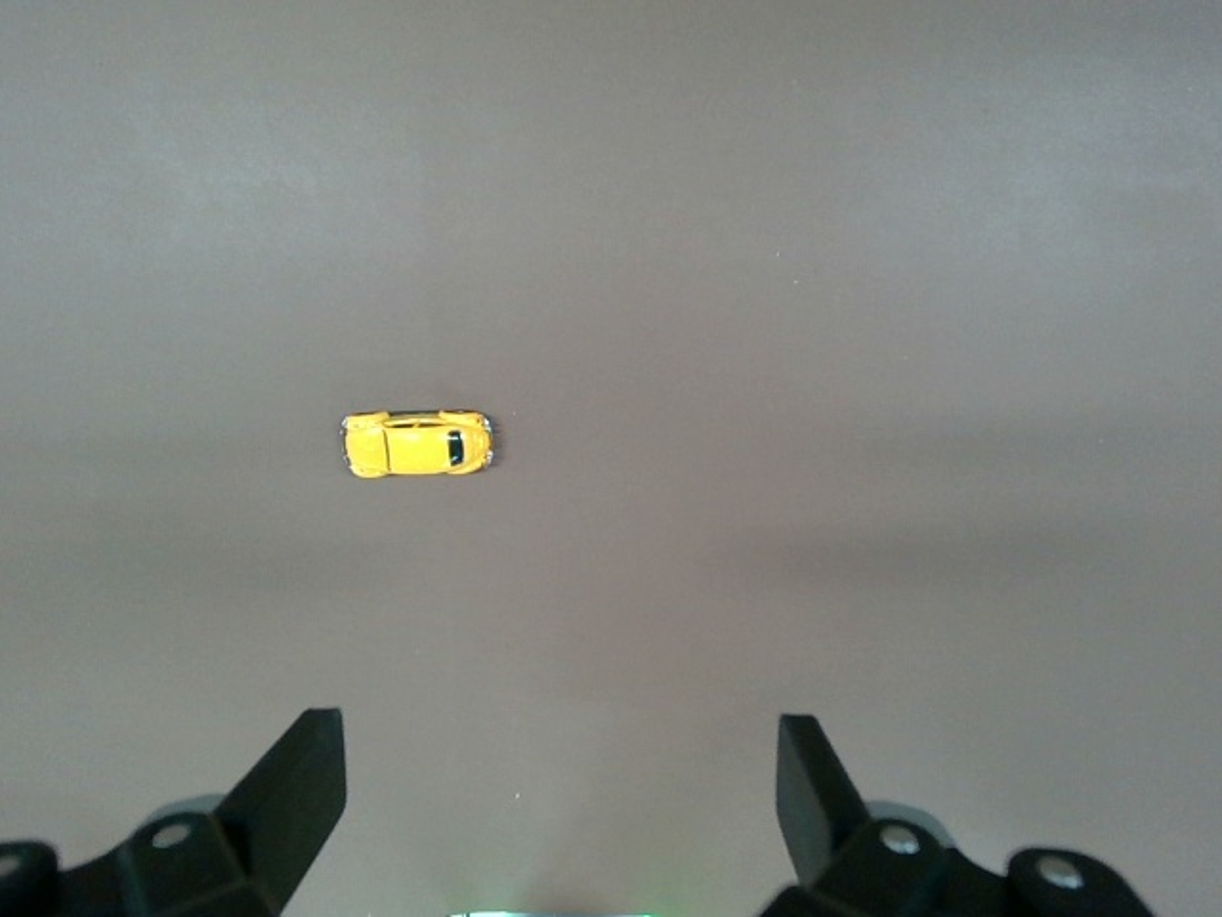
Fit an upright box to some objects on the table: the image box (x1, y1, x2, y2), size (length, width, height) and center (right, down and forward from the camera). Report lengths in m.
- yellow toy car: [342, 411, 495, 478], [0.106, 0.044, 0.035], [-0.138, -0.013, 0.536] m

